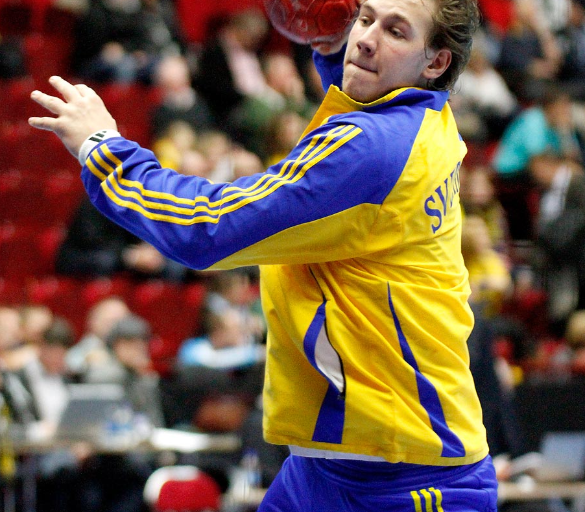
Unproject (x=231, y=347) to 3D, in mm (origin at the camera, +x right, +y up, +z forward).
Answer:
(-431, -643, 16962)

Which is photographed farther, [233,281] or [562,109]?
[562,109]

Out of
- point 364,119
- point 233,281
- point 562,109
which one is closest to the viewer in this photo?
point 364,119

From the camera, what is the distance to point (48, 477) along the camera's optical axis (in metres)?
15.7

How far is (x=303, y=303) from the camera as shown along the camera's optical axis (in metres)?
5.76

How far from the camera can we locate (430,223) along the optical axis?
5805mm

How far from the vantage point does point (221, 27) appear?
2337 cm

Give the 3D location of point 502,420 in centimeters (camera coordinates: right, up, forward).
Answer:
(106, -83, 1213)

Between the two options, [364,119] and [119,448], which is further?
[119,448]

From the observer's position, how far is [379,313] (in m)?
5.70

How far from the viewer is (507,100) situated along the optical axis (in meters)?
23.4

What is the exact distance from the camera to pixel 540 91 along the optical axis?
2261 centimetres

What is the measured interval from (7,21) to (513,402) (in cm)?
841

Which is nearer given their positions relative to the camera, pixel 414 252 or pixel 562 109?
pixel 414 252

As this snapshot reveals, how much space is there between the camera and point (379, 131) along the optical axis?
5614 mm

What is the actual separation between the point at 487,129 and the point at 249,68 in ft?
8.91

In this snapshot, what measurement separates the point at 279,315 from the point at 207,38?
17356 millimetres

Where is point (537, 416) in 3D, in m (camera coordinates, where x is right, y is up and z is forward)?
(1.60, -1.05, 15.73)

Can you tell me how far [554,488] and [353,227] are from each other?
7986 mm

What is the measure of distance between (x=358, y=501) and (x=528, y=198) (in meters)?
15.5

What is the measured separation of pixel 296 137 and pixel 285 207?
496 inches

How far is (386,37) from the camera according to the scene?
586 centimetres

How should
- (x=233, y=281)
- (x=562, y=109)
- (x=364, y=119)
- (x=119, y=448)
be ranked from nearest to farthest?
(x=364, y=119) → (x=119, y=448) → (x=233, y=281) → (x=562, y=109)
